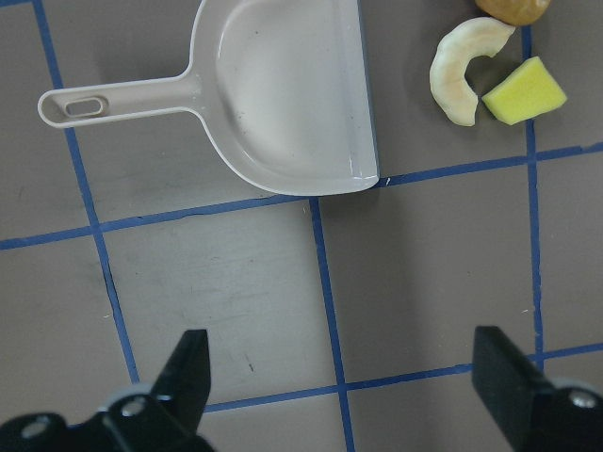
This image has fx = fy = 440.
point (203, 50) camera distance (centimeters) ... 43.3
straight-line distance point (476, 193) to point (155, 70) (centimeters) ... 36.1
viewer distance to point (476, 193) (centimeters) ... 48.0
point (372, 335) distance from viewpoint (centimeters) ... 51.2
